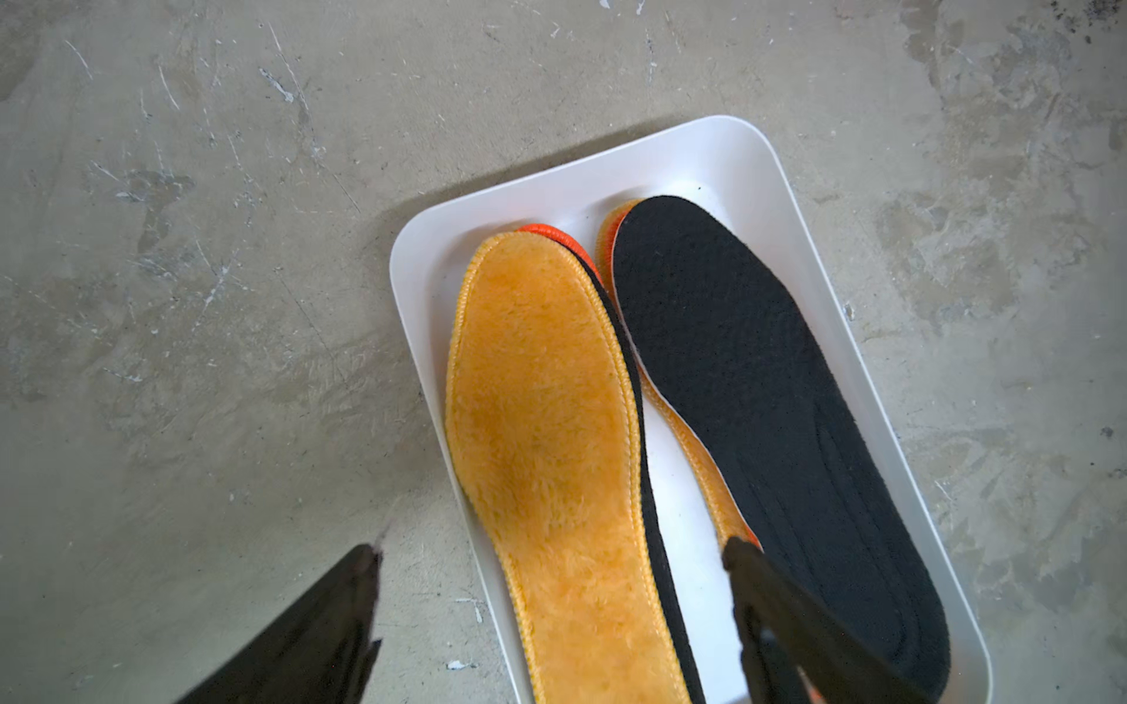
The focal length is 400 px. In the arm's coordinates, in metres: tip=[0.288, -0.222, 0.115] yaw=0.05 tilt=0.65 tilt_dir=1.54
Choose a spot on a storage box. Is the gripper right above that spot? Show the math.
Storage box: at (710, 162)
Going straight down, the gripper lands at: (549, 508)
Offset right in the image ≈ 0.088 m
Offset up in the image ≈ 0.164 m
Image right, in the arm's axes = (cos(yaw), sin(yaw)) = (cos(0.05), sin(0.05)) = (0.999, 0.050)
Image up, in the arm's axes = (-sin(yaw), cos(yaw)) = (-0.050, 0.999)
Move = offset right × image right + offset up × image up = 0.088 × (0.999, 0.050) + 0.164 × (-0.050, 0.999) = (0.080, 0.168) m
Target = tip + move = (0.288, -0.222) + (0.080, 0.168) = (0.368, -0.054) m
Length of the move = √(0.080² + 0.168²) = 0.186 m
Lined up (within 0.02 m)? 0.186 ≥ 0.02, so no
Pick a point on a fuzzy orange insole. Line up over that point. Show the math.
Fuzzy orange insole: at (542, 412)
Going straight down, the gripper lands at: (549, 508)
Offset right in the image ≈ -0.004 m
Offset up in the image ≈ 0.036 m
Image right, in the arm's axes = (cos(yaw), sin(yaw)) = (cos(0.05), sin(0.05)) = (0.999, 0.050)
Image up, in the arm's axes = (-sin(yaw), cos(yaw)) = (-0.050, 0.999)
Move = offset right × image right + offset up × image up = -0.004 × (0.999, 0.050) + 0.036 × (-0.050, 0.999) = (-0.006, 0.036) m
Target = tip + move = (0.288, -0.222) + (-0.006, 0.036) = (0.282, -0.186) m
Length of the move = √((-0.006)² + 0.036²) = 0.036 m
Lined up before moving (within 0.02 m)? 0.036 ≥ 0.02, so no
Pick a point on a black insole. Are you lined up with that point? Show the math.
Black insole: at (734, 362)
Going straight down, the gripper lands at: (549, 508)
Offset right in the image ≈ 0.086 m
Offset up in the image ≈ 0.058 m
Image right, in the arm's axes = (cos(yaw), sin(yaw)) = (cos(0.05), sin(0.05)) = (0.999, 0.050)
Image up, in the arm's axes = (-sin(yaw), cos(yaw)) = (-0.050, 0.999)
Move = offset right × image right + offset up × image up = 0.086 × (0.999, 0.050) + 0.058 × (-0.050, 0.999) = (0.083, 0.062) m
Target = tip + move = (0.288, -0.222) + (0.083, 0.062) = (0.371, -0.160) m
Length of the move = √(0.083² + 0.062²) = 0.104 m
Lined up (within 0.02 m)? 0.104 ≥ 0.02, so no
